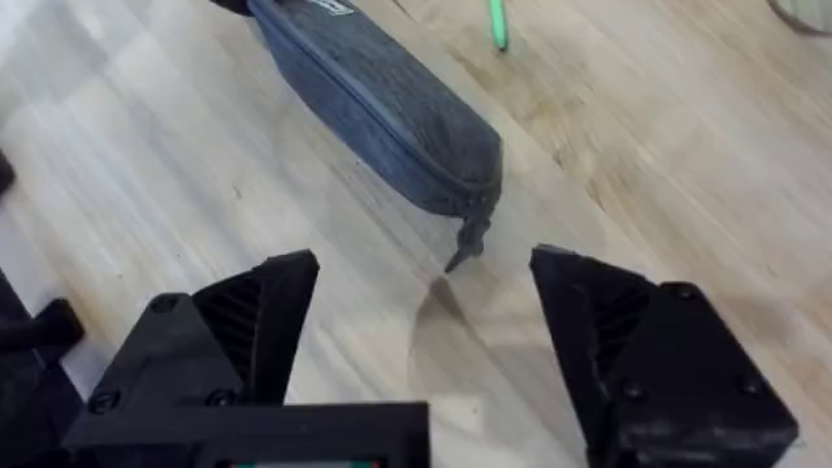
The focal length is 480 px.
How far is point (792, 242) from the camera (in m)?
0.322
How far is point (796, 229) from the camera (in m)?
0.322
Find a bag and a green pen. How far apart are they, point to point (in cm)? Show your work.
Bag: pixel (371, 91), depth ≈ 29.3 cm
Green pen: pixel (501, 39), depth ≈ 36.8 cm
Difference across the image ≈ 11.1 cm
Depth difference = 36.8 − 29.3 = 7.5 cm
Straight-line distance = √(difference across the image² + depth difference²) = √(11.1² + 7.5²) = 13.4 cm
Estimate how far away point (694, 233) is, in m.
0.335
